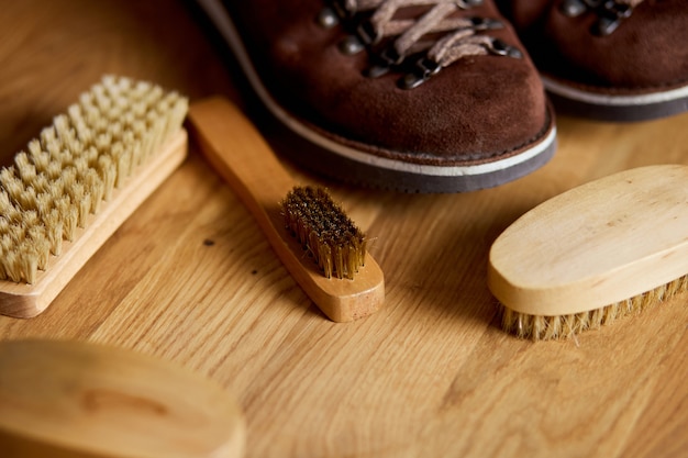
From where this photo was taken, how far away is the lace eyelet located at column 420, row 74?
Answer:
540 mm.
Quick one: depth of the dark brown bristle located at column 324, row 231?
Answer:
500 mm.
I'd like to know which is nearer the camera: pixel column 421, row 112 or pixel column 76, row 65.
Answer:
Pixel column 421, row 112.
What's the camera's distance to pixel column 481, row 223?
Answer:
555 mm.
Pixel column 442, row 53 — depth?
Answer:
543 mm.
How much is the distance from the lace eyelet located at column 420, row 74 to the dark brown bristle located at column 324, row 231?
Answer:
83 mm.
